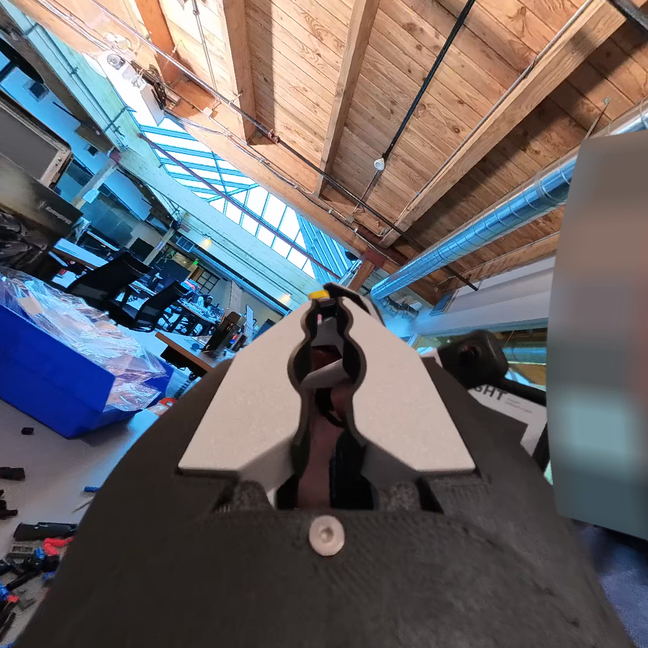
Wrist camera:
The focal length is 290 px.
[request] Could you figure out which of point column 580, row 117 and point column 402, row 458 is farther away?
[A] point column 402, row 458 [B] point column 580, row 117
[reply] [B] point column 580, row 117
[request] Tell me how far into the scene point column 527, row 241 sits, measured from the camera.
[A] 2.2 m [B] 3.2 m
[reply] [B] 3.2 m
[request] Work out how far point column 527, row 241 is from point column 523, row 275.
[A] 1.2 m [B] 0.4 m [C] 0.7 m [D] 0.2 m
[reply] [B] 0.4 m
